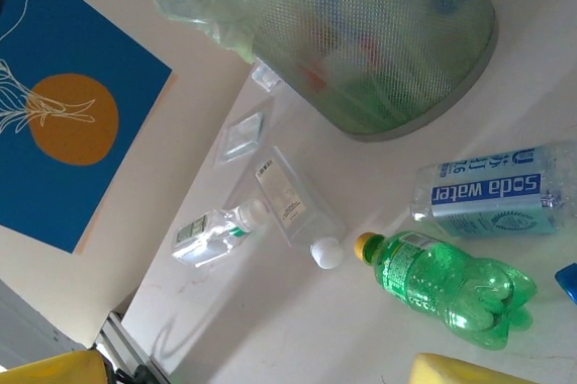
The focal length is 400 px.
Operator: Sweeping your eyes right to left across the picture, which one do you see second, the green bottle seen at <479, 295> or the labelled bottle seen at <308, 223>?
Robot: the labelled bottle
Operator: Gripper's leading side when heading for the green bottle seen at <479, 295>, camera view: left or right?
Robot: right
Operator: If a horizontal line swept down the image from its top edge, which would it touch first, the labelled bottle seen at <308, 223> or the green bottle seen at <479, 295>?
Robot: the labelled bottle
